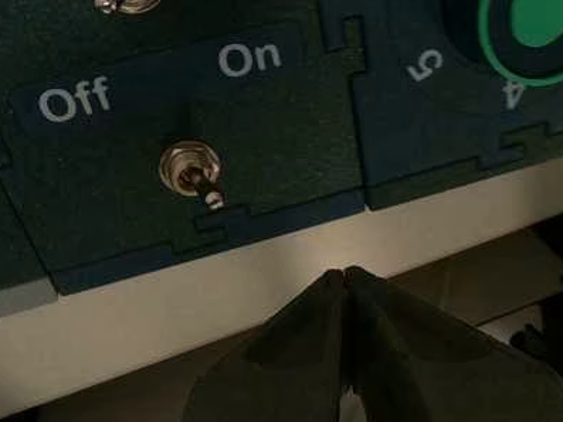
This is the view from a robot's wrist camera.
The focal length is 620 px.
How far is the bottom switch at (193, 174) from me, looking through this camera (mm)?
172 mm.

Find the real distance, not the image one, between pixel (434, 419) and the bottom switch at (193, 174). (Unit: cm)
11.2 cm.

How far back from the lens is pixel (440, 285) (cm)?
50.8 cm.

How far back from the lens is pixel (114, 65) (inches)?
6.2 in.

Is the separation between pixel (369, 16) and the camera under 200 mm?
Yes.

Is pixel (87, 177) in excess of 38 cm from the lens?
No.

